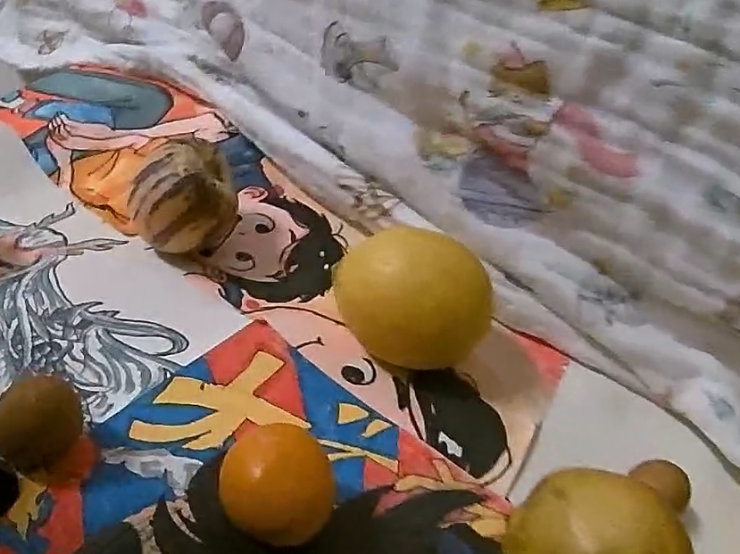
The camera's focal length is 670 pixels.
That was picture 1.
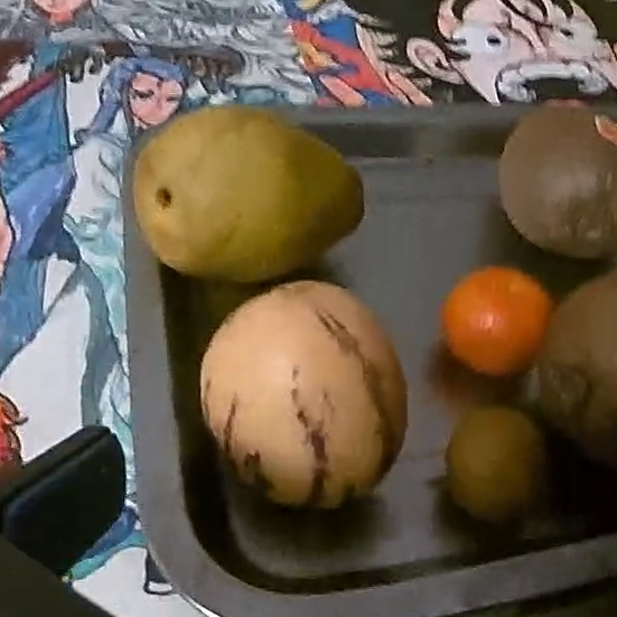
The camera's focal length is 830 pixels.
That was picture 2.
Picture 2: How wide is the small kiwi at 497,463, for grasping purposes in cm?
2.6cm
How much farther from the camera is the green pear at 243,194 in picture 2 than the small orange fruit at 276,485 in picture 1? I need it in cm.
5.2cm
